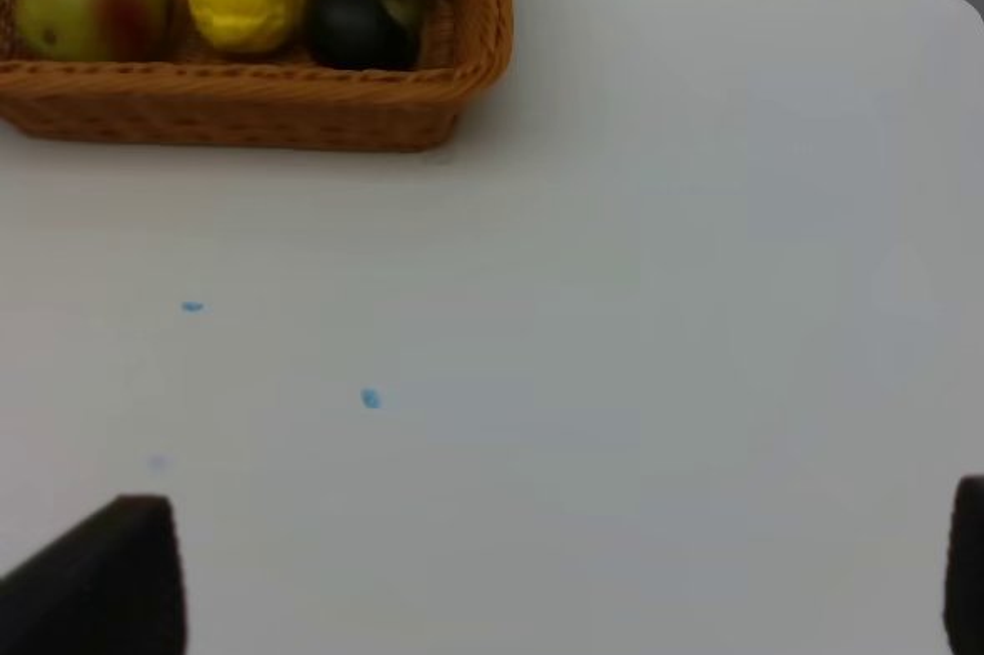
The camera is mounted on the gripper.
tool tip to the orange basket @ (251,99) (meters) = 0.41
